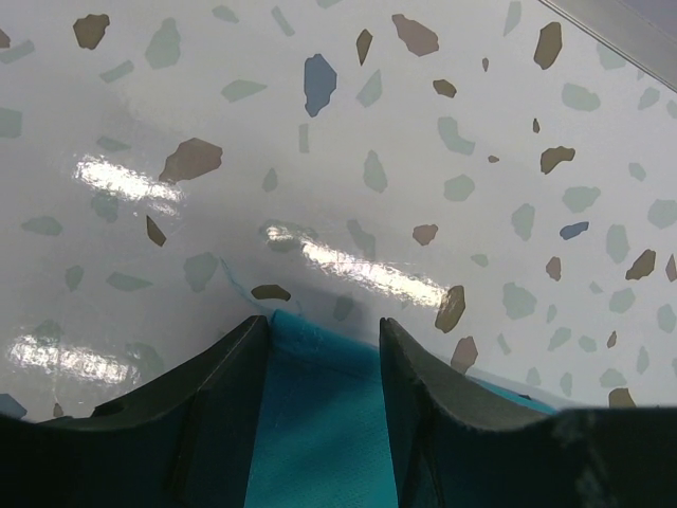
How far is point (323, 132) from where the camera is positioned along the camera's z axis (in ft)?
0.497

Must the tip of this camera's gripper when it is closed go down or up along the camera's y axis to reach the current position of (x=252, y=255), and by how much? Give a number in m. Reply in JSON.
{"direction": "up", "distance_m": 0.025}

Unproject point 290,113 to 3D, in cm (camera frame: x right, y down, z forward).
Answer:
(-2.0, -5.2, 14.8)

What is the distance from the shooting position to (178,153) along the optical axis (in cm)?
13.9

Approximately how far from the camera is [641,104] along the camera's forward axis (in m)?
0.189

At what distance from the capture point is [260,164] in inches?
5.77

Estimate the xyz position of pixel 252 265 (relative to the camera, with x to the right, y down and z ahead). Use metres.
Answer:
(-0.034, 0.003, 0.149)

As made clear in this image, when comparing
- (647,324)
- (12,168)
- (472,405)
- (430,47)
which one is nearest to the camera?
(472,405)

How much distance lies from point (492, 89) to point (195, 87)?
11.5 centimetres

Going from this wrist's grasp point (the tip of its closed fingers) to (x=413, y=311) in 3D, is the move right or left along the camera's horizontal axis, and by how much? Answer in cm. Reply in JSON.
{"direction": "right", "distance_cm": 3.6}

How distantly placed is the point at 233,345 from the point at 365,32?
12.1cm

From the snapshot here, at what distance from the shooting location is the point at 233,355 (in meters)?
0.103

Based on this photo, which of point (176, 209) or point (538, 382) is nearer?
point (176, 209)

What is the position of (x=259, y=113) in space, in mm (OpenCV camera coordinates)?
(-30, -51, 145)

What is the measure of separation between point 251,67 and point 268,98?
12 millimetres

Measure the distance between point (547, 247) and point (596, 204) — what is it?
32 mm

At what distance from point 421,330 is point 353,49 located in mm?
112

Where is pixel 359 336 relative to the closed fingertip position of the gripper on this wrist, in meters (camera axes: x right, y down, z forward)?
(0.014, 0.007, 0.015)

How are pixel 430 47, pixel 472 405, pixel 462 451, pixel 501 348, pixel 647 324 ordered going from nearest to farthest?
pixel 462 451
pixel 472 405
pixel 430 47
pixel 501 348
pixel 647 324

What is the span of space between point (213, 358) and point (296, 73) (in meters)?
0.103

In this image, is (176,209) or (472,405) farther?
(176,209)

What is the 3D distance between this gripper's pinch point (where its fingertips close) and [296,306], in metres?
0.014

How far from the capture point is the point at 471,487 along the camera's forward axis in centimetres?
5.5

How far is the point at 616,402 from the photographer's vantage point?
20.3cm

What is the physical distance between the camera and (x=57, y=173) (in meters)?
0.130

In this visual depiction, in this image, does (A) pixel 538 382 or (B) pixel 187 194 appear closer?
(B) pixel 187 194

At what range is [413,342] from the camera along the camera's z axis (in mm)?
115
